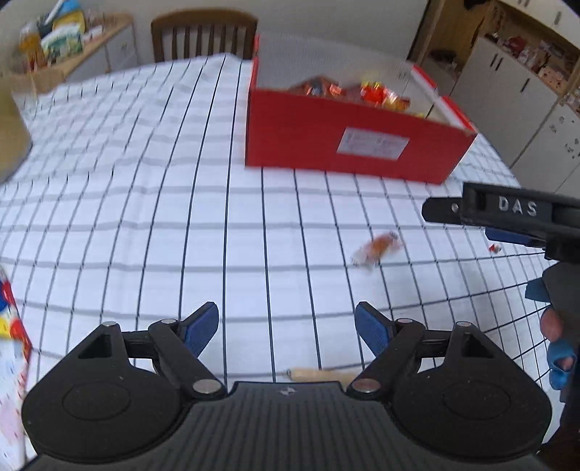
<question>Tell me the distance between the camera and the spot at pixel <262, 30>. (Unit: inches)</question>
<answer>34.9in</answer>
<question>Less than 10in between the lens and the spot at pixel <116, 97>? (yes/no)</question>
<answer>No</answer>
<question>Now find how far the spot at pixel <431, 293> is from the spot at pixel <475, 308>. (Unit: inches)</question>
<answer>2.7in</answer>
<question>What depth would a depth sensor at the camera report for the spot at pixel <308, 184> (inches)?</question>
<answer>12.0in</answer>
<question>For this image, determine the depth of the spot at pixel <431, 293>. (Unit: inches)</question>
<answer>9.9in</answer>
<question>What's the depth to the spot at pixel <475, 308> (inches)?</question>
<answer>9.8in</answer>
<question>From the camera, how far is the spot at pixel <119, 41> (inches)?</question>
<answer>24.9in</answer>
<question>Find the real distance, not the image one, between the spot at pixel <262, 30> and the spot at pixel <393, 265>. (Unit: inches)</question>
<answer>44.2in</answer>
